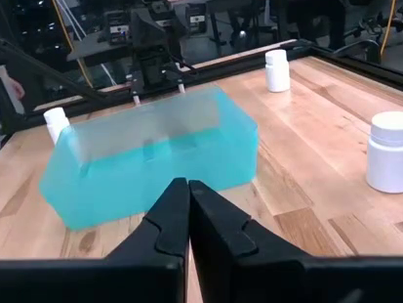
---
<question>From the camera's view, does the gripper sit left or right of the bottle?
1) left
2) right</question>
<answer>1)</answer>
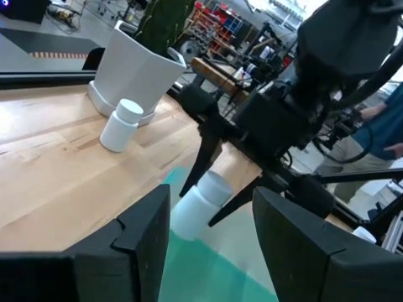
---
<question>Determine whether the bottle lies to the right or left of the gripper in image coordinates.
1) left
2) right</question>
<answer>1)</answer>
